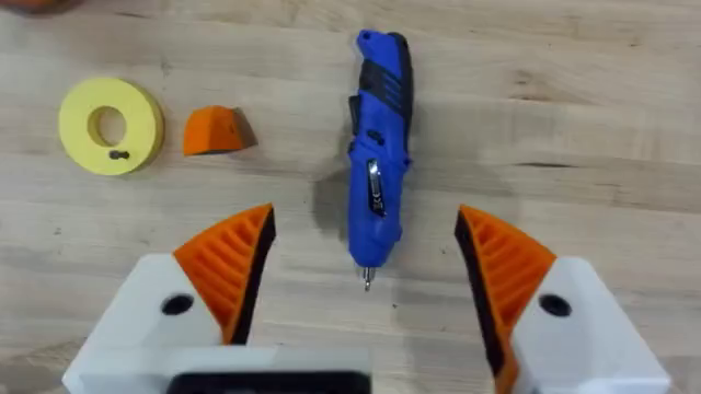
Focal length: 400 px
Q1. Is the surface at (4,240) more distant from the camera than 70 cm? Write 1 for yes and 0 for no.
A1. 0

Q2. Depth to the surface at (176,215), please.
A2. 39 cm.

Q3. distance camera the surface at (249,192)
A3. 39 cm.

Q4. Need depth of the surface at (457,68) from the camera.
A4. 37 cm.

Q5. What distance is the surface at (562,153) from the camera at?
A5. 38 cm.

Q6. How distant is the surface at (457,68) from the surface at (249,192)?
A6. 23 cm.

Q7. How much distance separates the camera from the surface at (359,342)?
A7. 40 cm.

Q8. Looking at this photo, what's the depth of the surface at (158,183)?
A8. 39 cm.

